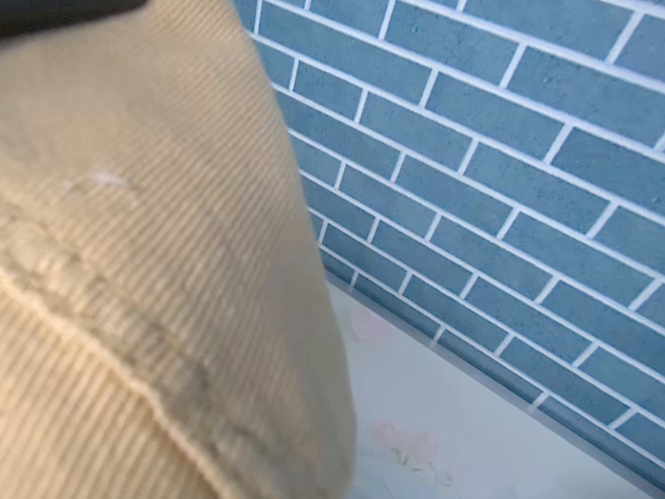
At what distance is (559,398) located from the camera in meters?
0.583

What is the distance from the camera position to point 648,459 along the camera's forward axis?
1.835 ft

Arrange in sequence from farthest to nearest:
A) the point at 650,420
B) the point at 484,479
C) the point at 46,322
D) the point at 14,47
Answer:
the point at 650,420 > the point at 484,479 > the point at 14,47 > the point at 46,322

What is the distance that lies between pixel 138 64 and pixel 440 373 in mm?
539

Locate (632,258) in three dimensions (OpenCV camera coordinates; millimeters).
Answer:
(259, 11, 495)

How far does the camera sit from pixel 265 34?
22.67 inches

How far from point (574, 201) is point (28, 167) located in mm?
510

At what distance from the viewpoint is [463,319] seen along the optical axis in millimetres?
600

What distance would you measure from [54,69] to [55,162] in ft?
0.068

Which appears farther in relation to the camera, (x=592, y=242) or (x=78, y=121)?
(x=592, y=242)

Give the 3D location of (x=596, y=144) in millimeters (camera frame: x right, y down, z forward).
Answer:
(217, -80, 476)

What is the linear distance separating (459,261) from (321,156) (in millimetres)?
198

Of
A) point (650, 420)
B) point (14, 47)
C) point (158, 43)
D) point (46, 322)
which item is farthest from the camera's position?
point (650, 420)

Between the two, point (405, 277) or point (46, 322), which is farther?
point (405, 277)

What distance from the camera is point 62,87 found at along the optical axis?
0.237ft

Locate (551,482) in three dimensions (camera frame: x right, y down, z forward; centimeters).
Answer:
(20.9, 21.8, 50.9)

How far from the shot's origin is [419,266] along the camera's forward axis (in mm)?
601

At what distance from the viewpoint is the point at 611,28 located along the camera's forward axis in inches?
17.42

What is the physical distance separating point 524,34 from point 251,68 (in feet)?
1.376

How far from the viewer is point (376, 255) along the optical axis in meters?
0.623

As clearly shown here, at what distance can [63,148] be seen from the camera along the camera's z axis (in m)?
0.065

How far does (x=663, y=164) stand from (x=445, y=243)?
0.190m

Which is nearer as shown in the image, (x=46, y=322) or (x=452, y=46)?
(x=46, y=322)
